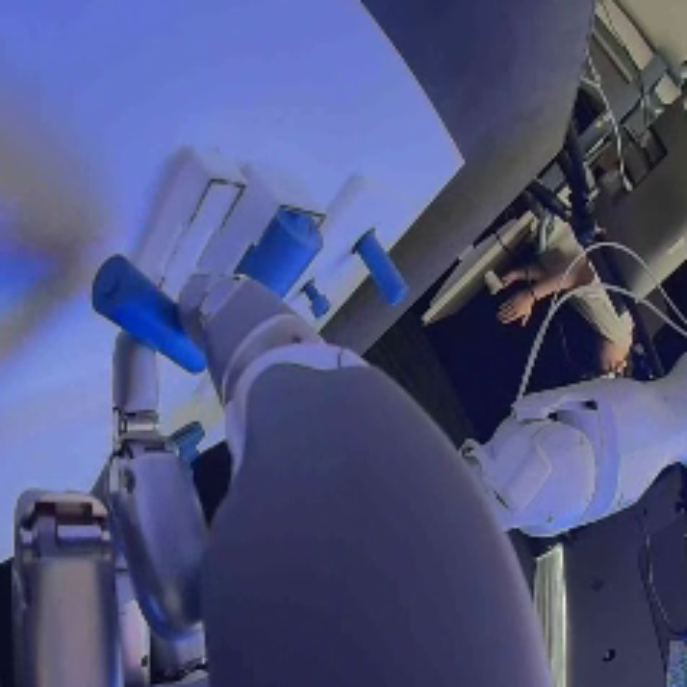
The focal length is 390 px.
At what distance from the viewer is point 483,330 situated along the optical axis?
8.845 ft

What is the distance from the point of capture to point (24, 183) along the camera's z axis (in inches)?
2.98

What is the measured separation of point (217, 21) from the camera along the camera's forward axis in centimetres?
9.3

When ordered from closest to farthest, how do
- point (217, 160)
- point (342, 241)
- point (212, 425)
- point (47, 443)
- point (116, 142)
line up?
1. point (116, 142)
2. point (217, 160)
3. point (47, 443)
4. point (342, 241)
5. point (212, 425)

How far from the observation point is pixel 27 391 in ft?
0.404

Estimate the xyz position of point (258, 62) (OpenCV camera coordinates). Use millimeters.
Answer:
(-21, -73, 114)

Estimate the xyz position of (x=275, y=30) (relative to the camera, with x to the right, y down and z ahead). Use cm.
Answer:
(-1.5, -7.8, 11.0)

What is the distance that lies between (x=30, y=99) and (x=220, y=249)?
0.281ft

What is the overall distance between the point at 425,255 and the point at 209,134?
41.7 cm

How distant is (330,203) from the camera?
213 mm

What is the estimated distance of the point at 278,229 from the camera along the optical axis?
151mm

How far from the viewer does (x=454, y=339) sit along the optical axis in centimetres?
274.6

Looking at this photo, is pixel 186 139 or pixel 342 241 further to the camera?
pixel 342 241

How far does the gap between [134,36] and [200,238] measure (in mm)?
64

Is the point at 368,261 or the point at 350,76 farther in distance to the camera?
the point at 368,261

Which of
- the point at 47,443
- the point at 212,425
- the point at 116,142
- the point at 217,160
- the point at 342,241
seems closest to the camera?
the point at 116,142

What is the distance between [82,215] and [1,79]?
0.046 metres

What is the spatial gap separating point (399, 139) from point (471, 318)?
2.623 m

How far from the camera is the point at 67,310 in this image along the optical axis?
118 mm

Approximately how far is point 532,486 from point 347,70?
29.8cm

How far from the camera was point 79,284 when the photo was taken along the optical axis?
0.378ft

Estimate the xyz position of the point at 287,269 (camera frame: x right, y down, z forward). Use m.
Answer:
(-0.022, -0.024, 0.161)

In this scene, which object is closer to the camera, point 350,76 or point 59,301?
point 59,301
